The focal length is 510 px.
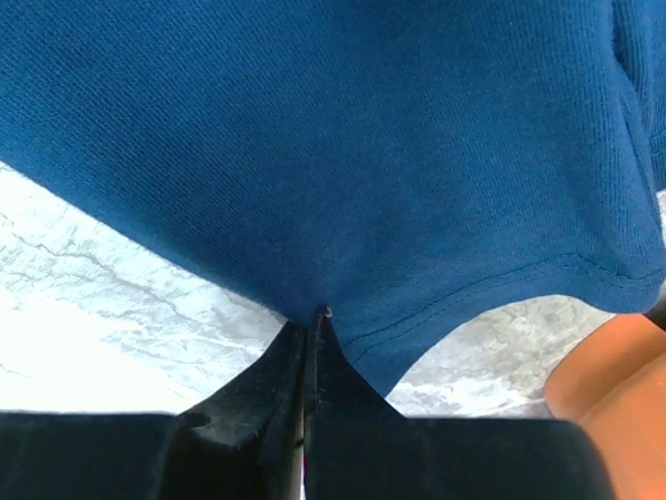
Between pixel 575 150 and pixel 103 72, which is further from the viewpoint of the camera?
pixel 575 150

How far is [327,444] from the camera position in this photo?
32mm

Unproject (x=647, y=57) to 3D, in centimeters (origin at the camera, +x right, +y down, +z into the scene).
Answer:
(6.6, -4.1, 10.7)

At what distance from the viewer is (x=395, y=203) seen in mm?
123

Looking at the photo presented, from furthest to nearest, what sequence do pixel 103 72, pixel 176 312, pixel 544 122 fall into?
pixel 176 312 → pixel 544 122 → pixel 103 72

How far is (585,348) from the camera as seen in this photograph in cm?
21.3

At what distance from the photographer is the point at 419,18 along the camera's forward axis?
8.9 centimetres

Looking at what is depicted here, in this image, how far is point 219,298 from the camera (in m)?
0.132

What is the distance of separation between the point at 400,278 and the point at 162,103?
0.079 meters

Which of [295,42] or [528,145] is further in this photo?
[528,145]

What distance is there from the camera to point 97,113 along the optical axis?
8.5 cm

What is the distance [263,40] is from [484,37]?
0.131 feet

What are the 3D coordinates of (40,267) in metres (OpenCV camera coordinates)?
(-0.064, 0.004, 0.109)

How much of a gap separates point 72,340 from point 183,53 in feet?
0.269

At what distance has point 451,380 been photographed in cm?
20.5

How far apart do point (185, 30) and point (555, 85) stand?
7.0 cm

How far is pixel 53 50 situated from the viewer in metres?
0.077

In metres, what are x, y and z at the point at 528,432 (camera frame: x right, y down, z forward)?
(0.013, 0.012, 0.033)

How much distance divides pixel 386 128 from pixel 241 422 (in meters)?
0.066

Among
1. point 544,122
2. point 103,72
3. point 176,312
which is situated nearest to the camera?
point 103,72

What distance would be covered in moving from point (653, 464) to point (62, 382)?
0.653 ft

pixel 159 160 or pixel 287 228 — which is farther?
pixel 287 228

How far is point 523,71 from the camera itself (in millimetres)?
98
